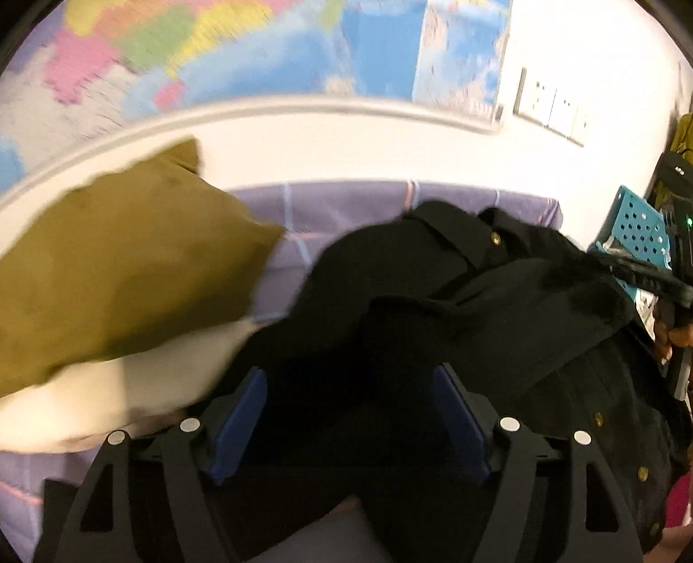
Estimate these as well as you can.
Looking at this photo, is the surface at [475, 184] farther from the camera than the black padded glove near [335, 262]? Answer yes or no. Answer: I can't find the black padded glove in this picture.
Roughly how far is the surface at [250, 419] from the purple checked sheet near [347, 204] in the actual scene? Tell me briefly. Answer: Roughly 12.0 inches in a straight line.
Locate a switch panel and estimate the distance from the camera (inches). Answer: [550, 107], 12.9 inches
